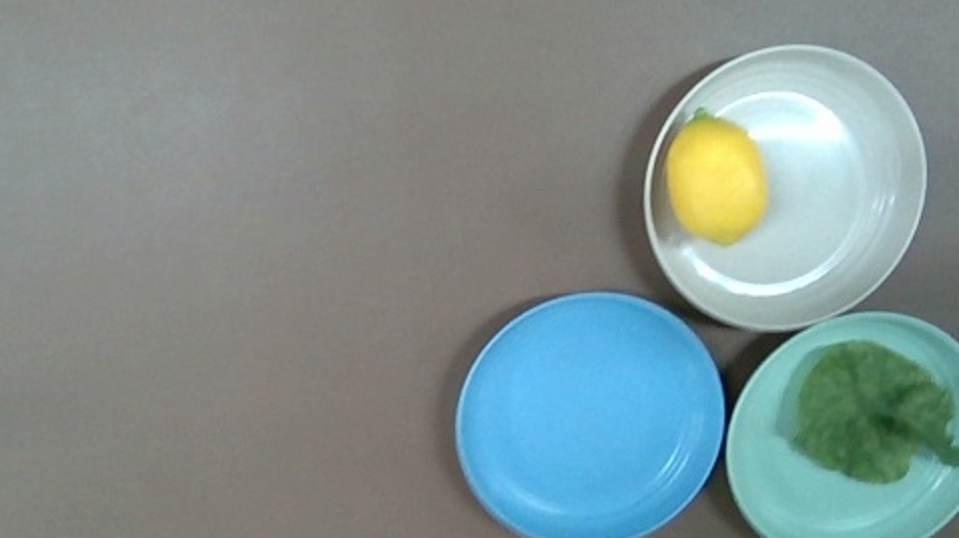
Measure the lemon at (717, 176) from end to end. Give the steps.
Actual span ~ 8.2 cm
Endpoints: (717, 117), (717, 241)
Span in the image = 241 - 117 = 124 px
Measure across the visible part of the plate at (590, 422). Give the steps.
Actual span ~ 19.9 cm
Endpoints: (456, 420), (723, 420)
Span in the image = 723 - 456 = 267 px
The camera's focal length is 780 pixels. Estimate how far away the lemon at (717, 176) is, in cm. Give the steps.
Depth = focal length * actual span / span in the image = 780 * 8.2 / 124 = 51.6 cm
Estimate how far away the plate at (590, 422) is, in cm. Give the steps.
Depth = focal length * actual span / span in the image = 780 * 19.9 / 267 = 58.1 cm
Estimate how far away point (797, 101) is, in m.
0.548
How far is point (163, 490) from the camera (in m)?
0.607
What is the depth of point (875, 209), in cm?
55.5
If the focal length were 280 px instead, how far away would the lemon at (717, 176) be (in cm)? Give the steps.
Depth = focal length * actual span / span in the image = 280 * 8.2 / 124 = 18.5 cm
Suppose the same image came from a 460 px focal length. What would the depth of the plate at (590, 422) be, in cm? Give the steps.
Depth = focal length * actual span / span in the image = 460 * 19.9 / 267 = 34.3 cm
